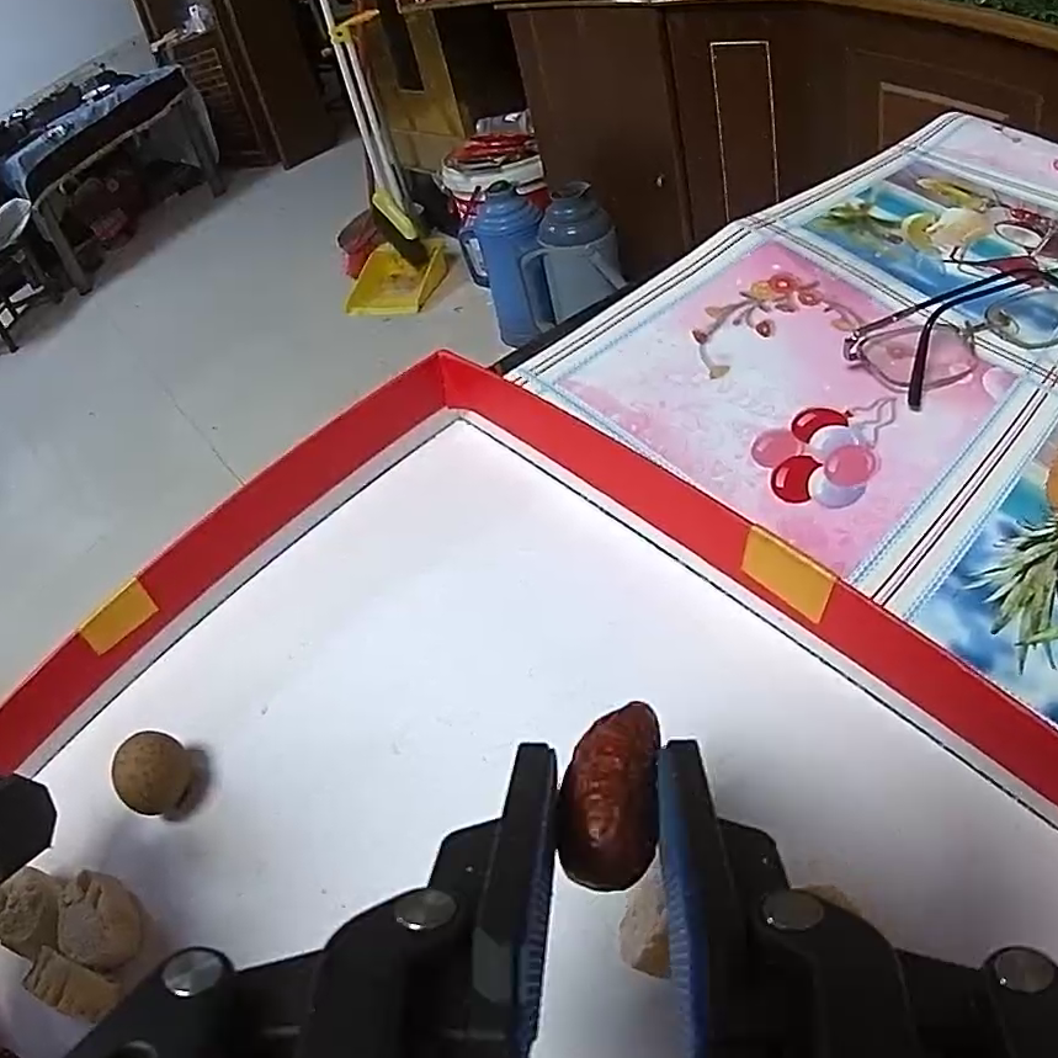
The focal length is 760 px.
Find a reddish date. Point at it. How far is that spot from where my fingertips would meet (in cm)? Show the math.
Where the fingertips would meet: pixel (605, 787), depth ≈ 12.9 cm
Reddish date: pixel (611, 774), depth ≈ 11.0 cm
Ahead = object depth − fingertip depth = 11.0 − 12.9 = -1.9 cm
Right of the fingertips ≈ 0.1 cm
Down from the fingertips ≈ -0.7 cm
Straight-line distance = √(ahead² + right² + down²) = √((-1.9)² + 0.1² + (-0.7)²) = 2.0 cm
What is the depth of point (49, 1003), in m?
0.123
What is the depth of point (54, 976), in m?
0.126
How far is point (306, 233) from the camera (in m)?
2.286
